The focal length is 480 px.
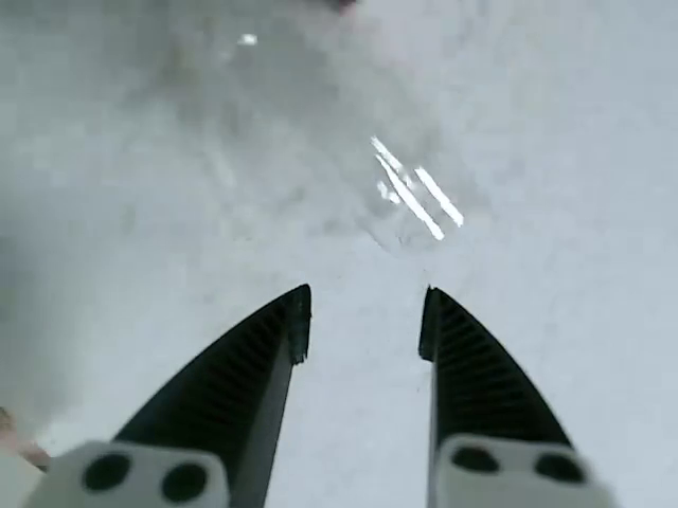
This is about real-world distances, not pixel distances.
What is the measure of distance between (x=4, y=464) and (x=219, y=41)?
162mm

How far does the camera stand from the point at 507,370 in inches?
4.00

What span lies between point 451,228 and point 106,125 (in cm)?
13.7

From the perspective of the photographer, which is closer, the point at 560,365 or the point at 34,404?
the point at 34,404

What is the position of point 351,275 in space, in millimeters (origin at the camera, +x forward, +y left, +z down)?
(195, -1, 9)

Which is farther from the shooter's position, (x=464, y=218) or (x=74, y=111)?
(x=464, y=218)

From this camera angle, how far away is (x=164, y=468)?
0.240ft

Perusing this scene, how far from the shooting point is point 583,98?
219 millimetres

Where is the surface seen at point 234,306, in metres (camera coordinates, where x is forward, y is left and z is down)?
(0.181, 0.043, 0.020)

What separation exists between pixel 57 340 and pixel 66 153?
0.063 metres

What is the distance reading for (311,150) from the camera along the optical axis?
0.586 feet

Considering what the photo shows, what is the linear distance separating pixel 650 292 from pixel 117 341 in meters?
0.264

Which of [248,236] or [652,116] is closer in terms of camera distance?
[248,236]

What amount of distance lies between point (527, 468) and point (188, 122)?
0.143 m

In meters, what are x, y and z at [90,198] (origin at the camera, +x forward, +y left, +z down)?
(0.157, 0.084, -0.018)

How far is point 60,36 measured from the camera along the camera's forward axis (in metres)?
0.145

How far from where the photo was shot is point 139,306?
0.169 m

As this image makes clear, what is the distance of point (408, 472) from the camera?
0.227m

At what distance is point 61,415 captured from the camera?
6.63 inches

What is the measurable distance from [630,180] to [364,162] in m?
0.145

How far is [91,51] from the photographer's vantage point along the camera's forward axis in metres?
0.148
